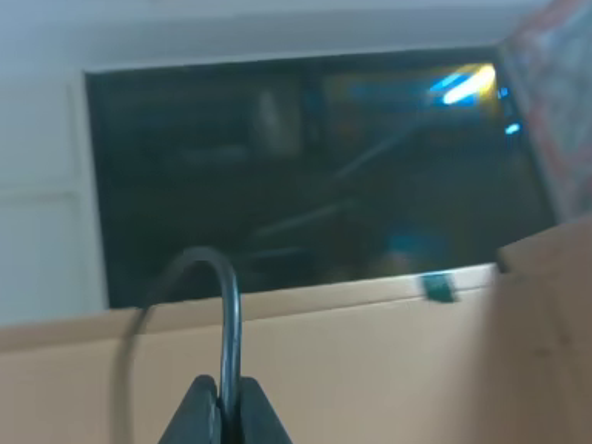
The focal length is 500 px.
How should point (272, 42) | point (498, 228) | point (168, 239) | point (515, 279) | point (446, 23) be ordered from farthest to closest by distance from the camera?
1. point (498, 228)
2. point (446, 23)
3. point (272, 42)
4. point (168, 239)
5. point (515, 279)

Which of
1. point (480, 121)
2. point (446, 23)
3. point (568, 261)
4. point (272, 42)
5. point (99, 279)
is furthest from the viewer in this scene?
point (480, 121)

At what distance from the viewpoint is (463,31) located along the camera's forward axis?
126.41 inches

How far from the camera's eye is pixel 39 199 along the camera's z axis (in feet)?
8.150

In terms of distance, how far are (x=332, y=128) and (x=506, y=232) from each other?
127.7cm

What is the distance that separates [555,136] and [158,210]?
237.3cm

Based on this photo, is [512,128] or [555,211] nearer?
[555,211]

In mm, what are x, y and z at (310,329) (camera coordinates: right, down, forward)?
(17, 143, 678)

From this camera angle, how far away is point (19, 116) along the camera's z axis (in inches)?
100.88

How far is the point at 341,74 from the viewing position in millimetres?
3306

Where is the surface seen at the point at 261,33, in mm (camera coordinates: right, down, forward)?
(-203, -1078, 2835)

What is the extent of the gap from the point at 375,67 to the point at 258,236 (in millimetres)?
1461

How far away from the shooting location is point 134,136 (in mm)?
2748

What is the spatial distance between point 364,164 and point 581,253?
98.85 inches

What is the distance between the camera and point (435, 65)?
3563 mm

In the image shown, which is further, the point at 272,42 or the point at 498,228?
the point at 498,228

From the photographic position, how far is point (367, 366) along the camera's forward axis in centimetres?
68.4

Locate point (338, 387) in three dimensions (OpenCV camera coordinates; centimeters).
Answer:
(5.2, 21.3, 65.9)

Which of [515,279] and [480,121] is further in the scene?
[480,121]

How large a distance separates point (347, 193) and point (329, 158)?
0.245 m

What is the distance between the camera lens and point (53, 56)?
2.580 m

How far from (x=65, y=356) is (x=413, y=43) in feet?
10.183

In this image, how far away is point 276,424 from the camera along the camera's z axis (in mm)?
73
